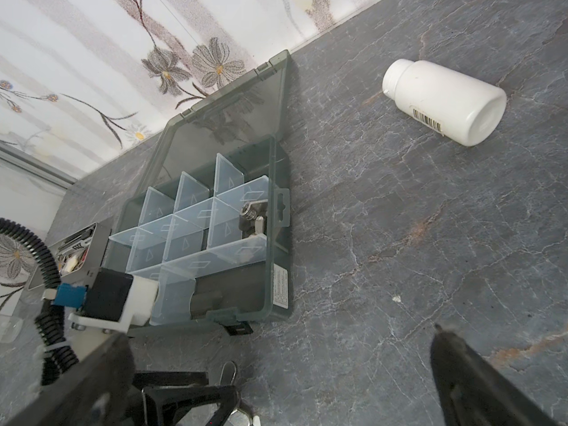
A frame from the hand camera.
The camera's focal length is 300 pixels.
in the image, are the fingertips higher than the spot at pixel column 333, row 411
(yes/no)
yes

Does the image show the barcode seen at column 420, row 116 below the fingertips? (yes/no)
no

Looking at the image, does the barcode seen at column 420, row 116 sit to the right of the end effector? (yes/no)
yes

